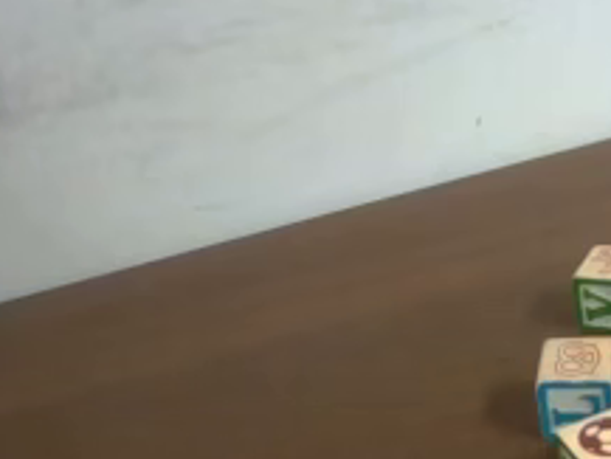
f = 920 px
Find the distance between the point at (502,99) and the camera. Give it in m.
0.620
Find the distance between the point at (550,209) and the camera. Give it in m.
0.559
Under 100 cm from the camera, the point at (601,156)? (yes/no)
yes
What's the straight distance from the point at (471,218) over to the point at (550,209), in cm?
4.9
